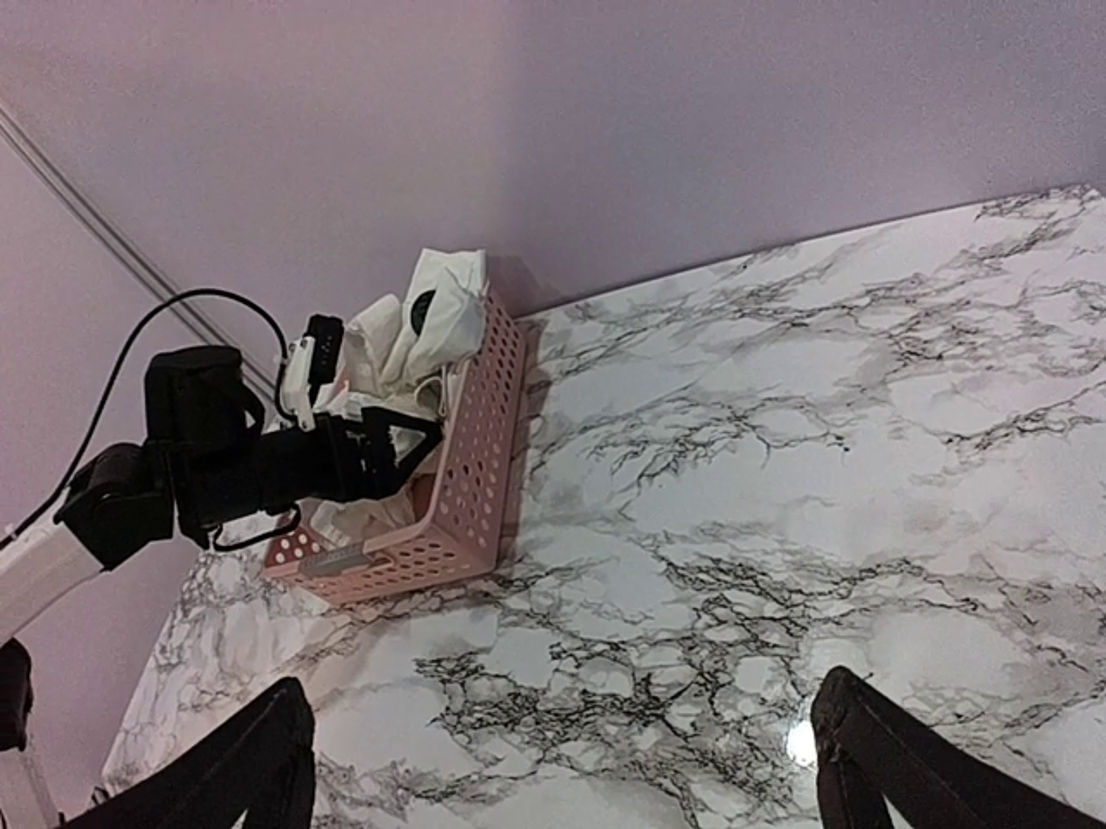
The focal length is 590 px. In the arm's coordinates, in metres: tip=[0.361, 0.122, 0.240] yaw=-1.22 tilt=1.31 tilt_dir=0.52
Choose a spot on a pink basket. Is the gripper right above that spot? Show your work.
Pink basket: at (451, 544)
Spot straight below the gripper: (804, 806)
Error right in the image ≈ -0.185 m
Error up in the image ≈ 0.196 m
Image right, in the arm's axes = (cos(yaw), sin(yaw)) = (cos(-1.22), sin(-1.22)) = (0.344, -0.939)
Image up, in the arm's axes = (-sin(yaw), cos(yaw)) = (0.939, 0.344)
Move = error right × image right + error up × image up = -0.185 × (0.344, -0.939) + 0.196 × (0.939, 0.344) = (0.120, 0.241) m
New position = tip + move = (0.361, 0.122) + (0.120, 0.241) = (0.481, 0.363) m
Length of the move = √(0.120² + 0.241²) = 0.269 m
Lined up (within 0.02 m)? 0.269 ≥ 0.02, so no
